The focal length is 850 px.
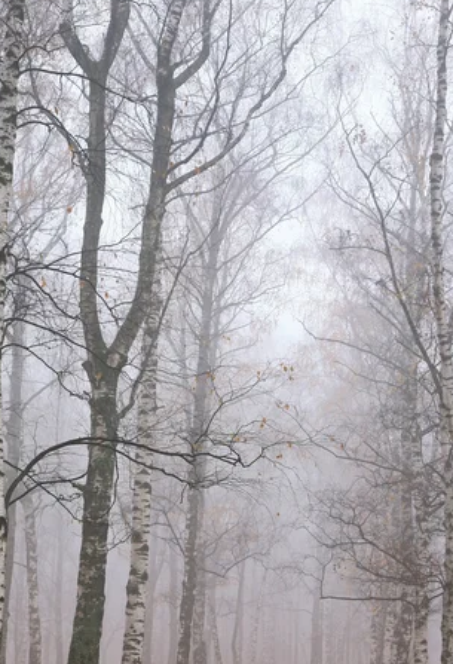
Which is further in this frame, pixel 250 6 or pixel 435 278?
pixel 250 6

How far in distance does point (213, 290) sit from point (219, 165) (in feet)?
12.6

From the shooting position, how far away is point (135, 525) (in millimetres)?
13187

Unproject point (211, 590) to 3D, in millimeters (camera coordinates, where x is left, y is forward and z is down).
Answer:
(571, 31804, 9855)

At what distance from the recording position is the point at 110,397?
10.9m

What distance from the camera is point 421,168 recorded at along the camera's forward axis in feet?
62.7

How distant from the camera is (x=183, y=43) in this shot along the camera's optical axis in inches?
561

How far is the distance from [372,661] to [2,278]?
25.6 metres

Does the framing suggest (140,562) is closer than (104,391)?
No

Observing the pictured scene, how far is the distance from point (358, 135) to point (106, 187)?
4490 mm

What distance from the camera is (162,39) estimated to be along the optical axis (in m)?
12.7

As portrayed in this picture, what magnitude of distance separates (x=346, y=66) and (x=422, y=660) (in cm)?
1167

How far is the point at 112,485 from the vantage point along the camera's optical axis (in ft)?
35.4

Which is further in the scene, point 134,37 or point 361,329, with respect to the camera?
point 361,329

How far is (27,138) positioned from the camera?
830 inches

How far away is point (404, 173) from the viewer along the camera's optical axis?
20.5m

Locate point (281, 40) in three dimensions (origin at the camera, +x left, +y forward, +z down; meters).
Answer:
(-0.84, 13.11, -4.43)

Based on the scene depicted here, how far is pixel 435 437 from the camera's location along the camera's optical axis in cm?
1878

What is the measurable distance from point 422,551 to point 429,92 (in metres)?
8.81

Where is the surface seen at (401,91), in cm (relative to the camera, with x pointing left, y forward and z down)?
(-421, 2053, -577)

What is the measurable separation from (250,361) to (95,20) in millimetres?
27407

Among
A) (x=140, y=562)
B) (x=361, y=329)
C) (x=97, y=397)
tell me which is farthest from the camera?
(x=361, y=329)

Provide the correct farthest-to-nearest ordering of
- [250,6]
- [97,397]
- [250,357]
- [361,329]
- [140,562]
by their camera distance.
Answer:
1. [250,357]
2. [361,329]
3. [250,6]
4. [140,562]
5. [97,397]
